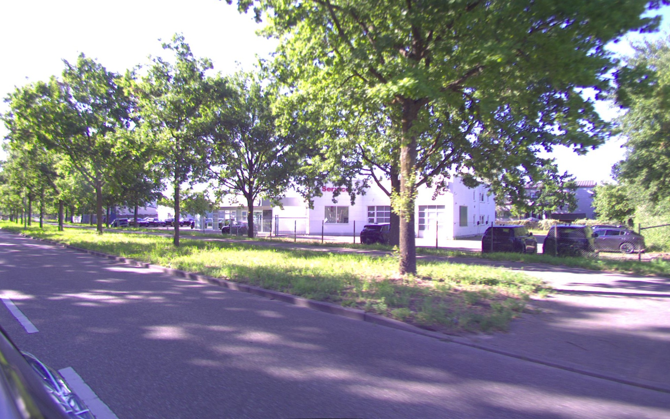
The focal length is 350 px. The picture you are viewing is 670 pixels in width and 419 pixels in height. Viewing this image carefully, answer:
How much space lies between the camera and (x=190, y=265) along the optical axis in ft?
34.4

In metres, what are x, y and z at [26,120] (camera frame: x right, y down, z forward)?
(-16.22, -4.54, 18.63)

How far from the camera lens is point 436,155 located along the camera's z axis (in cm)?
1762

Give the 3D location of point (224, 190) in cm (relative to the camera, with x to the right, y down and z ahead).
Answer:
(-835, -139, 2756)

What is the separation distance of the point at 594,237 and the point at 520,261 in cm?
762

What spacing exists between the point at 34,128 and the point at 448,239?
108 feet

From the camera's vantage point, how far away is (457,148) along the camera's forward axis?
16251 mm

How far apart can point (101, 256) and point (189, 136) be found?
579 centimetres

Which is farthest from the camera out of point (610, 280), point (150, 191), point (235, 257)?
point (150, 191)

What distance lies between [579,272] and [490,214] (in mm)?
40078

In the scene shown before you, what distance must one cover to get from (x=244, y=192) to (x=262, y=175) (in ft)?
6.34

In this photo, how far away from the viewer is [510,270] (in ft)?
28.7

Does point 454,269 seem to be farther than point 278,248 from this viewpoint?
No

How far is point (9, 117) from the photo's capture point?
20701mm

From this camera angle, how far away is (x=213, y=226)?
5229cm

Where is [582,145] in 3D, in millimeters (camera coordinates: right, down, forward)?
(5742, -1394, 7921)

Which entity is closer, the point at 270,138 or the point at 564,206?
the point at 270,138

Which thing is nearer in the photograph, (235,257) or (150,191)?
(235,257)

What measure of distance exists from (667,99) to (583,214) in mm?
56622

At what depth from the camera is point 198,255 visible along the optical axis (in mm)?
13215

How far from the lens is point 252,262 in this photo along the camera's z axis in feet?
36.3

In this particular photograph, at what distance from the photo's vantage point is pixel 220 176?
2898 cm

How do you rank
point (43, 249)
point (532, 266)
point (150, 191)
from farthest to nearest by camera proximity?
point (150, 191)
point (43, 249)
point (532, 266)
